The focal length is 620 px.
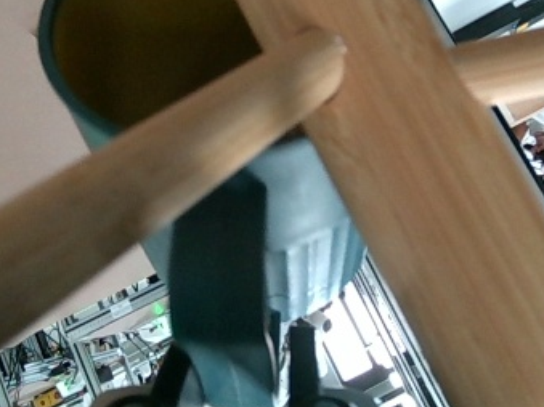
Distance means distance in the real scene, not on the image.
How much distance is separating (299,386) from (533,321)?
0.069m

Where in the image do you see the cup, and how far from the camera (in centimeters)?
(186, 66), 16.5 centimeters

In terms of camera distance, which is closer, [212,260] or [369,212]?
[369,212]

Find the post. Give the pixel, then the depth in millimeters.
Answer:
(376, 96), 81 millimeters

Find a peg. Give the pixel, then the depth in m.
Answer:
(40, 249), 0.063 m

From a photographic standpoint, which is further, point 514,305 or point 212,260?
point 212,260

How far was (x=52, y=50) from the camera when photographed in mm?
124

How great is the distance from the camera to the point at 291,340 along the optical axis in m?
0.155

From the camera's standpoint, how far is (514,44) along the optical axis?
0.082 meters

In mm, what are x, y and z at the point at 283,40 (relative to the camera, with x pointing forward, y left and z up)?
(85, -2, 23)

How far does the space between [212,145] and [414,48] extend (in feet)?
0.103

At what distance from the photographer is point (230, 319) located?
108mm

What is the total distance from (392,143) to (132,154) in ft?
0.111

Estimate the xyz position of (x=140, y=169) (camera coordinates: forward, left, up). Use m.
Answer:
(0.067, 0.014, 0.004)

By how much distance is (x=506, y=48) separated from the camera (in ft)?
0.269

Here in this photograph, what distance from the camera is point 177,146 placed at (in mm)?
68

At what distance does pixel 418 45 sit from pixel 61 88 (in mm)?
73

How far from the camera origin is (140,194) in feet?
0.221

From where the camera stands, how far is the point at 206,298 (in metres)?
0.108

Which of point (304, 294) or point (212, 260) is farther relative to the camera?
point (304, 294)
